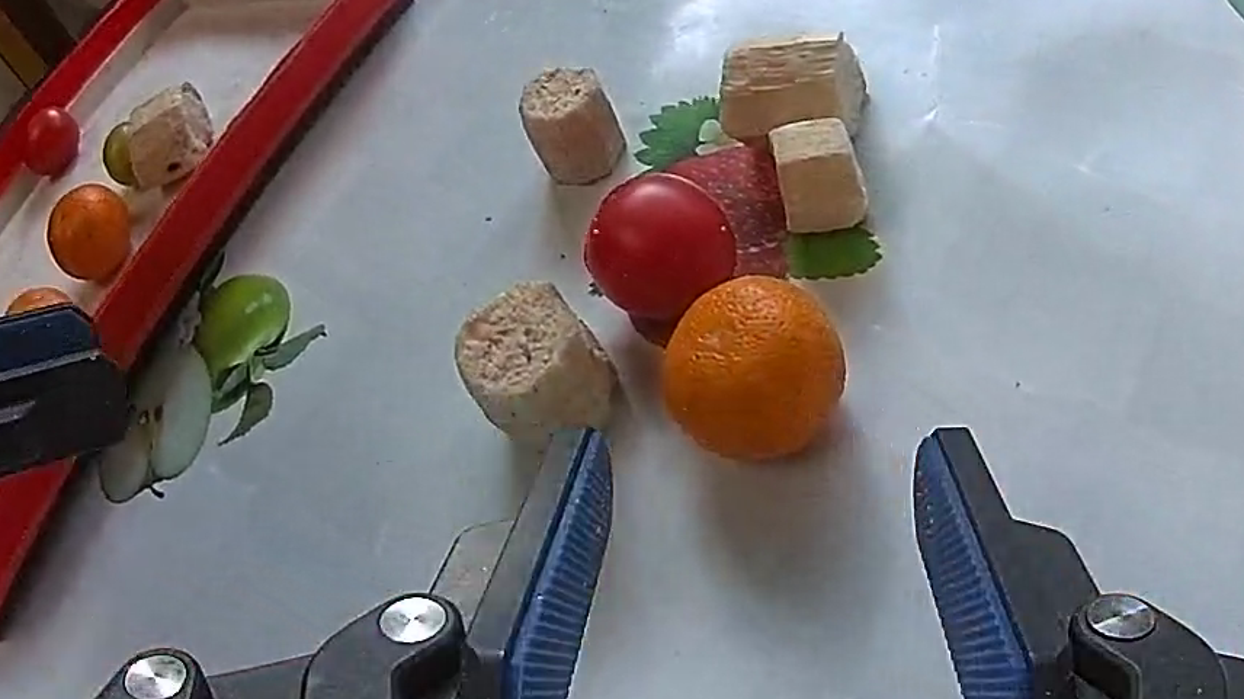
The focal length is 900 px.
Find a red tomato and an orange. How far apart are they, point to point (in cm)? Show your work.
Red tomato: pixel (660, 244), depth ≈ 18.9 cm
Orange: pixel (757, 349), depth ≈ 15.9 cm
Difference across the image ≈ 2.7 cm
Depth difference = 18.9 − 15.9 = 3.0 cm
Total distance = √(difference across the image² + depth difference²) = √(2.7² + 3.0²) = 4.0 cm
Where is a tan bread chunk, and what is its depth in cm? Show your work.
Position in the image: (571, 127)
Edges: (531, 146), (611, 106)
Size in the image = √((611 − 531)² + (146 − 106)²) = 89 px
Real size ≈ 2.3 cm
Distance from the camera = focal length × real size / size in the image = 900 × 2.3 / 89 = 23.3 cm
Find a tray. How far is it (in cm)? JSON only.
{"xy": [265, 28], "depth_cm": 35.9}
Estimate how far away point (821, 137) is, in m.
0.20
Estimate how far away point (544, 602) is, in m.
0.09
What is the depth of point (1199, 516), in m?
0.14
